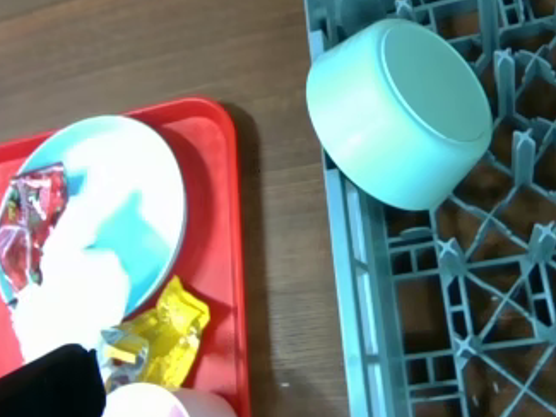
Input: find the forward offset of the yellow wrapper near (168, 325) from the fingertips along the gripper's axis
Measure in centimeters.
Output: 25.4 cm
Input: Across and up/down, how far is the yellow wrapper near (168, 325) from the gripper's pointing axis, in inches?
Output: left: 5.5 in, down: 8.0 in
